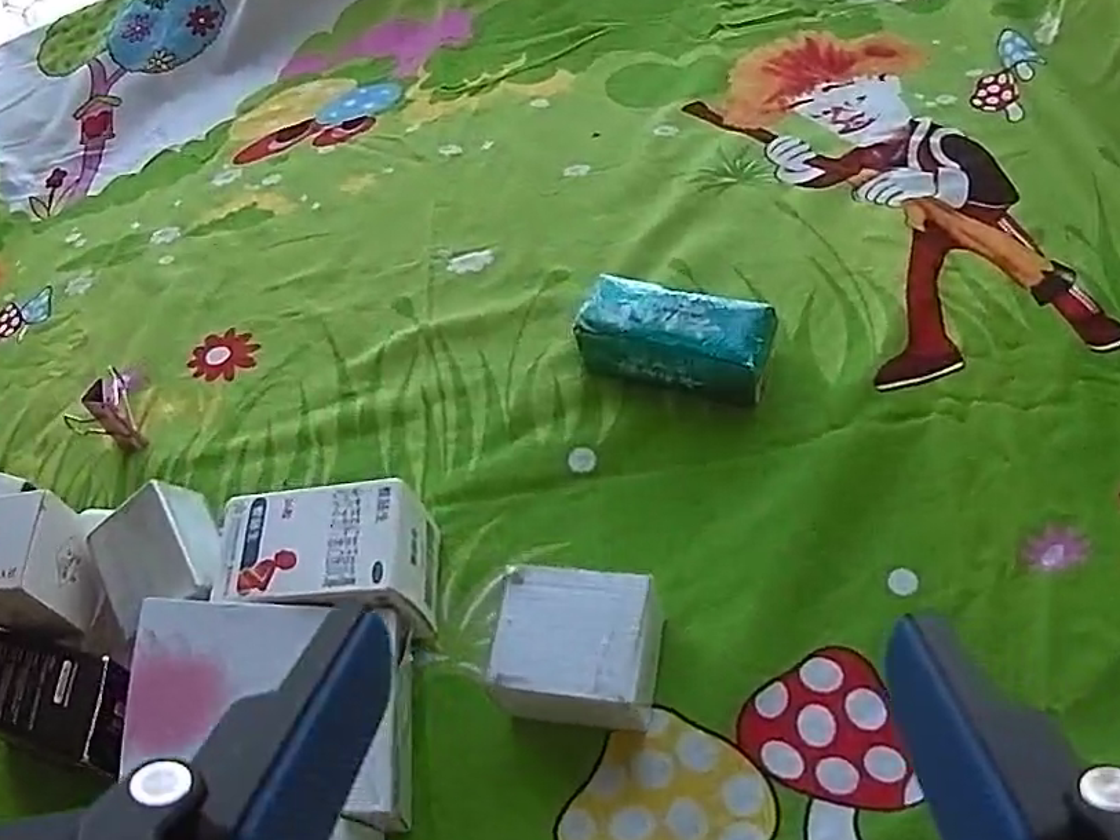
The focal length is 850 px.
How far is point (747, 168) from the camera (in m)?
0.400
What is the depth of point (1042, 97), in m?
0.390
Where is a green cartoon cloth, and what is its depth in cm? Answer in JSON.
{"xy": [1075, 394], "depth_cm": 29.8}
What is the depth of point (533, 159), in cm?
42.3
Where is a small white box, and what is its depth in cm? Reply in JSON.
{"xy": [576, 636], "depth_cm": 23.2}
